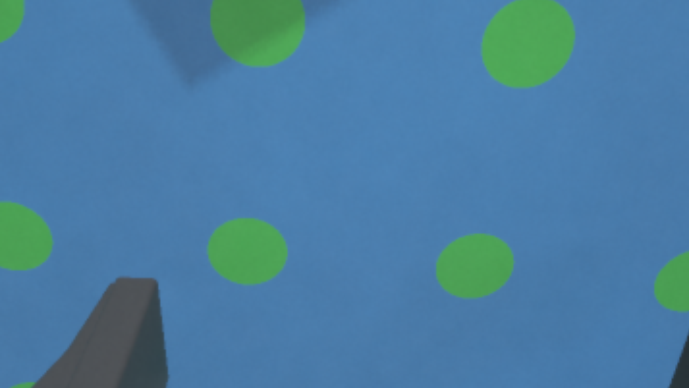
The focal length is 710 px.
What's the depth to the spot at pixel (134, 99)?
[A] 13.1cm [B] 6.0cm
A
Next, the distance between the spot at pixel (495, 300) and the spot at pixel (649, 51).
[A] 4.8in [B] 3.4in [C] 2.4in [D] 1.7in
C
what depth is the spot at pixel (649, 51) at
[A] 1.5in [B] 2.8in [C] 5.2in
C
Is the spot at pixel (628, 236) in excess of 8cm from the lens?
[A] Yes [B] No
A
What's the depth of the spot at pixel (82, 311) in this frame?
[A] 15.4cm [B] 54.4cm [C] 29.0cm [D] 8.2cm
A
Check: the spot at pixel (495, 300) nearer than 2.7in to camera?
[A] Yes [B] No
B
